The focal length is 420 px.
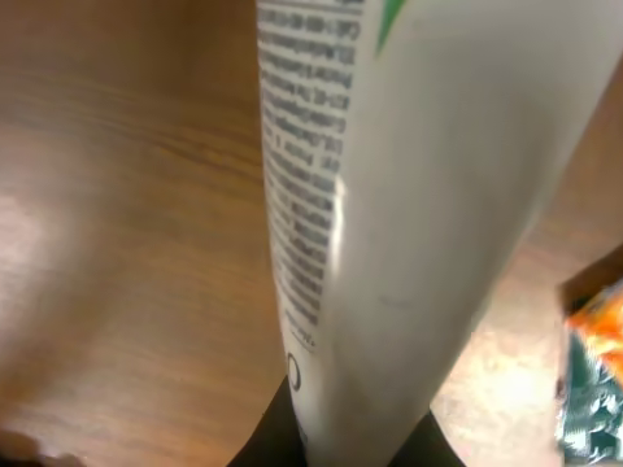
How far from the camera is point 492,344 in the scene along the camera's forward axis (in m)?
0.28

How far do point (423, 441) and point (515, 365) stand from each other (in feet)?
0.88

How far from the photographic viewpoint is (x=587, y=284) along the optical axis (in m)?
0.26

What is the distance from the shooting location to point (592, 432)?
0.955 feet

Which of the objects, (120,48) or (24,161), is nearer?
(120,48)

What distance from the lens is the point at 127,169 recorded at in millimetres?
292

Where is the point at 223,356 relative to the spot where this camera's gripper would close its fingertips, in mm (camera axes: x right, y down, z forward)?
(-73, 59, 233)

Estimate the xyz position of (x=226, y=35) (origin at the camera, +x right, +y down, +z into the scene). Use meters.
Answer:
(-0.050, -0.118, 0.254)

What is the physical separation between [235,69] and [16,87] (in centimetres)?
15.0

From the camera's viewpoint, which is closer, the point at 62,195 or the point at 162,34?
the point at 162,34

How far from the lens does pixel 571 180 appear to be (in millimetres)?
243

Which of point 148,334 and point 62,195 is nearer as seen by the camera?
point 62,195

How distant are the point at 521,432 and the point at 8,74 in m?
0.44

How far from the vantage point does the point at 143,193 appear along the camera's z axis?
29.6 centimetres

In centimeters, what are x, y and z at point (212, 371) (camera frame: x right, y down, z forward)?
(-7.6, 10.8, 33.4)

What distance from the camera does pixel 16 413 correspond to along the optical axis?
0.39 meters

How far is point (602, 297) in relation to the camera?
0.26 meters

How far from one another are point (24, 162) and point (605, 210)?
1.266ft

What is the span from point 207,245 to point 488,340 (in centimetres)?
20.7

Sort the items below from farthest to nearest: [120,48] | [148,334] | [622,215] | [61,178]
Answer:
[148,334] → [61,178] → [120,48] → [622,215]

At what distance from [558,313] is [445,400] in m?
0.10

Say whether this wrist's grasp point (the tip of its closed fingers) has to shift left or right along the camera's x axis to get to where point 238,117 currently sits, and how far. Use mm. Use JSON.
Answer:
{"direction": "left", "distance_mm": 52}

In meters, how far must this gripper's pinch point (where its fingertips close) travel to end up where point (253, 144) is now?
0.20

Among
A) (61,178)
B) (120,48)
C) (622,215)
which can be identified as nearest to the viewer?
(622,215)

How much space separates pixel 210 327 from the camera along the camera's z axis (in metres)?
0.32

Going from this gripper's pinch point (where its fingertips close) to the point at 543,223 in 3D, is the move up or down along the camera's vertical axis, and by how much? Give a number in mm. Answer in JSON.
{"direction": "up", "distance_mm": 41}

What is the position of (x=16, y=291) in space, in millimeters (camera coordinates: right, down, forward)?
(-228, 45, 342)
